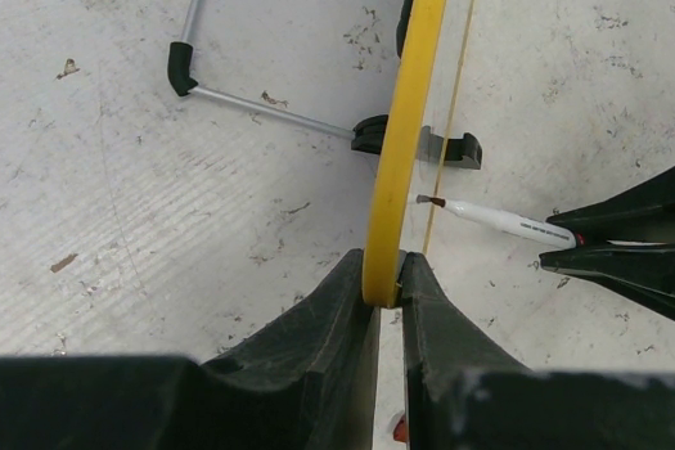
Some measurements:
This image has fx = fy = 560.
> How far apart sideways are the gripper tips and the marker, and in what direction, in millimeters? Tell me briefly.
72 millimetres right.
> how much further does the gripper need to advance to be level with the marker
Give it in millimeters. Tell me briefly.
The marker: 77 millimetres.
